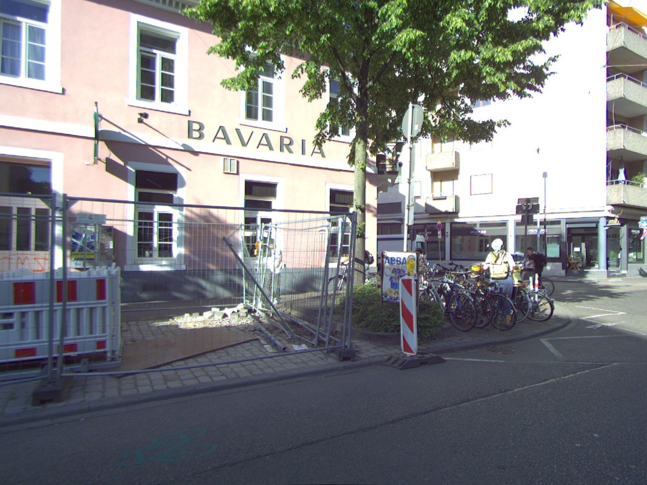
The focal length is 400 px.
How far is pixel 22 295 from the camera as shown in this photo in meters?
4.62

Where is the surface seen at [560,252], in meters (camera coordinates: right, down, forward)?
(14.38, 0.59, 23.78)

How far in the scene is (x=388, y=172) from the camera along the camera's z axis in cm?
1531

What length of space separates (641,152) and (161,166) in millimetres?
26652

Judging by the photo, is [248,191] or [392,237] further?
[392,237]

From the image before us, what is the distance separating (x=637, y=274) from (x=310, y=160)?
20.9 m

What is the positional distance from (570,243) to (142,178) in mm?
29168

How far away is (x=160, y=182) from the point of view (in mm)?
11238

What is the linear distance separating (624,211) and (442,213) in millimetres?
10784

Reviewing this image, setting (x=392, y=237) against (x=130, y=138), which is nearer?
(x=130, y=138)

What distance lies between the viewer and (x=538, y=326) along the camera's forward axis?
7.89 metres

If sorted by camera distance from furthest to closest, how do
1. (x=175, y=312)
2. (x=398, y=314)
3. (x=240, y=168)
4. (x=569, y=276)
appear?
(x=569, y=276) > (x=240, y=168) > (x=175, y=312) > (x=398, y=314)

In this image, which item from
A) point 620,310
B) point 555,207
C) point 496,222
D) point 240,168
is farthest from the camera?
point 496,222

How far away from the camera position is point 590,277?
68.4ft

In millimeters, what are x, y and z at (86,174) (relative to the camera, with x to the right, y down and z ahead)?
(-5992, -1645, 10253)

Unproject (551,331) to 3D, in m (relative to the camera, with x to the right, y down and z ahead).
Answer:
(4.40, 1.65, 7.55)

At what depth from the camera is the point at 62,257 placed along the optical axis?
10.0m

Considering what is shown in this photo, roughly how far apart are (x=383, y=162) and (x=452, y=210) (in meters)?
14.1

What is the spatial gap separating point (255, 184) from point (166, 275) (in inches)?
146

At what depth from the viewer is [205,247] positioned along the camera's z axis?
460 inches

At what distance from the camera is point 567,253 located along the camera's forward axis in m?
25.0

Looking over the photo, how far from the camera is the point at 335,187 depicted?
552 inches

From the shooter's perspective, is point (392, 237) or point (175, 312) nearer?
point (175, 312)
